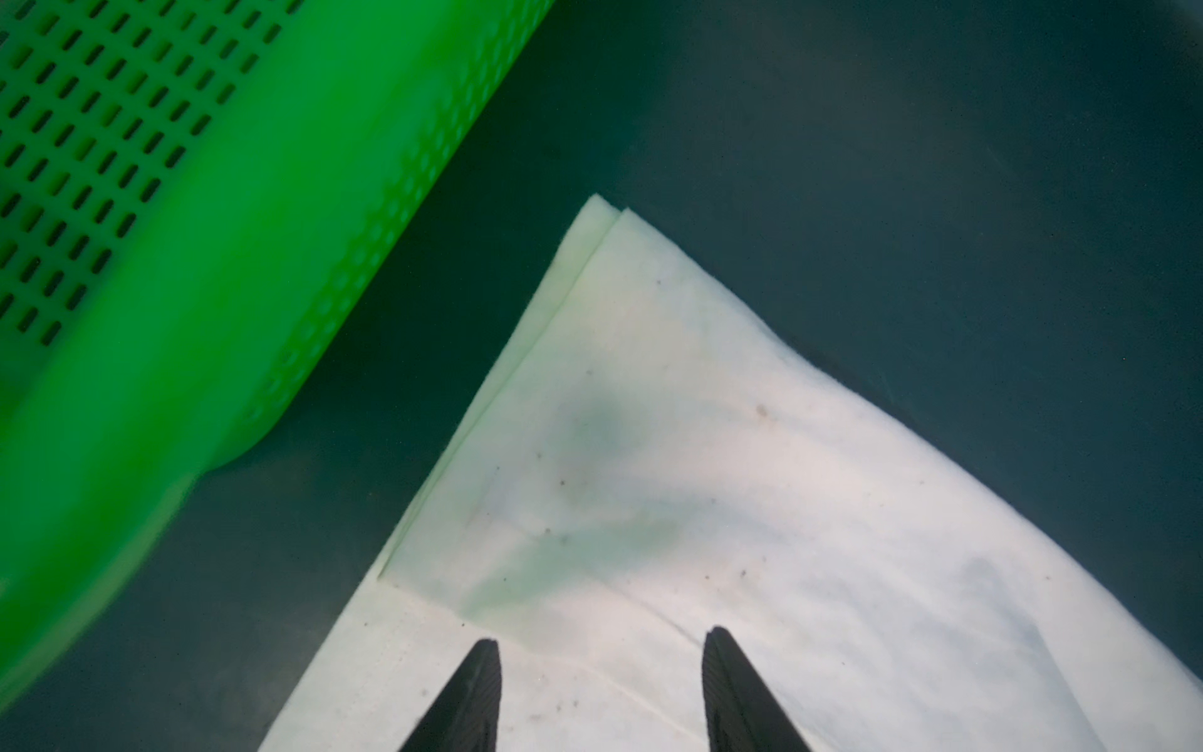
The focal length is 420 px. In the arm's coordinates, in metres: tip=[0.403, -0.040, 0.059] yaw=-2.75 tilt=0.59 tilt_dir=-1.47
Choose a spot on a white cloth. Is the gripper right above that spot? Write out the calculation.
White cloth: at (666, 487)
Where the gripper would land: (562, 569)
Offset right in the picture ≈ 0.036 m
Offset up in the picture ≈ 0.025 m
Picture right, in the arm's axes = (cos(yaw), sin(yaw)) = (cos(-2.75), sin(-2.75)) = (-0.924, -0.382)
Picture up, in the arm's axes = (-sin(yaw), cos(yaw)) = (0.382, -0.924)
Move = offset right × picture right + offset up × picture up = 0.036 × (-0.924, -0.382) + 0.025 × (0.382, -0.924) = (-0.024, -0.037) m
Target = tip + move = (0.403, -0.040) + (-0.024, -0.037) = (0.379, -0.077) m
Distance to move = √((-0.024)² + (-0.037)²) = 0.044 m
Lined up (within 0.02 m)? 0.044 ≥ 0.02, so no
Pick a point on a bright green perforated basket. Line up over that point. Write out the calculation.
Bright green perforated basket: at (148, 304)
Where the gripper would land: (562, 569)
Offset right in the picture ≈ -0.075 m
Offset up in the picture ≈ 0.062 m
Picture right, in the arm's axes = (cos(yaw), sin(yaw)) = (cos(-2.75), sin(-2.75)) = (-0.924, -0.382)
Picture up, in the arm's axes = (-sin(yaw), cos(yaw)) = (0.382, -0.924)
Move = offset right × picture right + offset up × picture up = -0.075 × (-0.924, -0.382) + 0.062 × (0.382, -0.924) = (0.093, -0.029) m
Target = tip + move = (0.403, -0.040) + (0.093, -0.029) = (0.496, -0.069) m
Distance to move = √(0.093² + (-0.029)²) = 0.097 m
Already lined up (within 0.02 m)? 0.097 ≥ 0.02, so no
